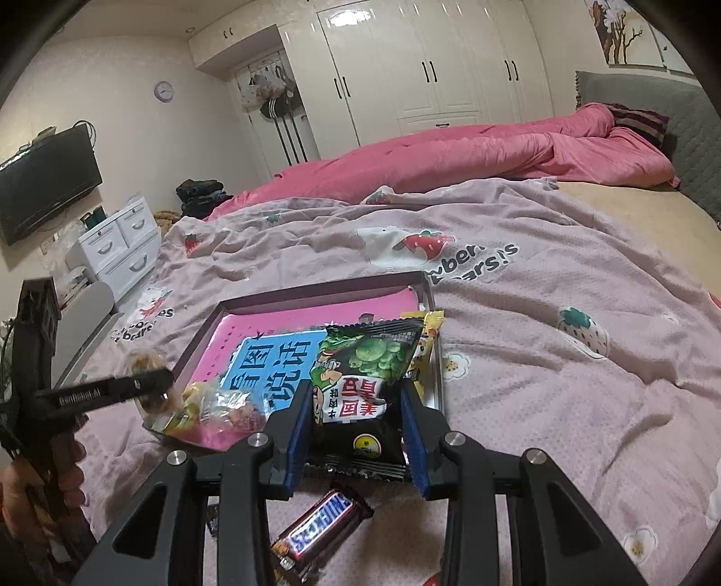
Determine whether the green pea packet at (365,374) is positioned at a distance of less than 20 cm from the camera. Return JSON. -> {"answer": true}
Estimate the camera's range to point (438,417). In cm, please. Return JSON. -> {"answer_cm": 8.7}
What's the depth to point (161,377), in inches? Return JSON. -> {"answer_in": 7.4}
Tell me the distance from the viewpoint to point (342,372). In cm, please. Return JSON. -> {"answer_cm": 11.2}
